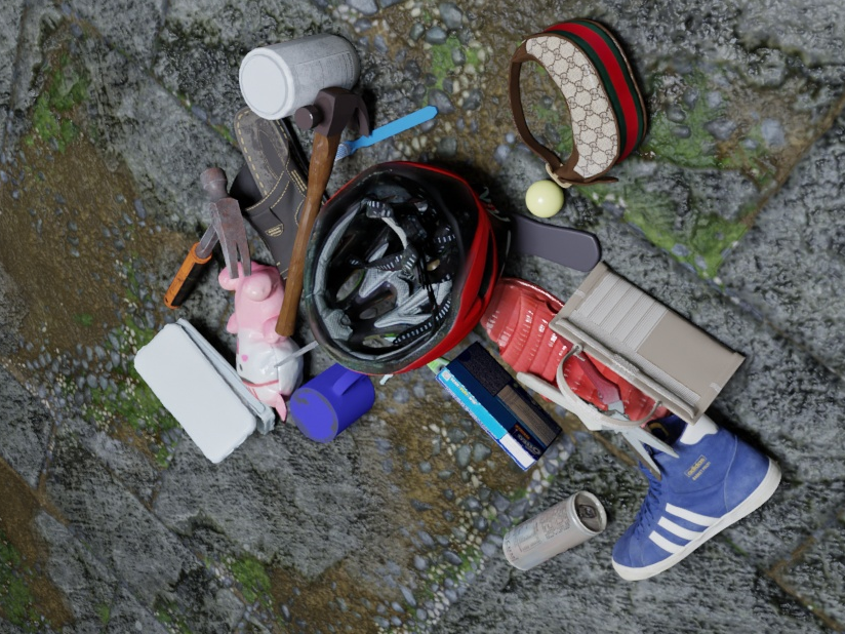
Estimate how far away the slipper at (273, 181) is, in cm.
119.0
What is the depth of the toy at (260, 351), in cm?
128.0
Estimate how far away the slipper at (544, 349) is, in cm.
104.6
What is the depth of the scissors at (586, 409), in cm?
98.2
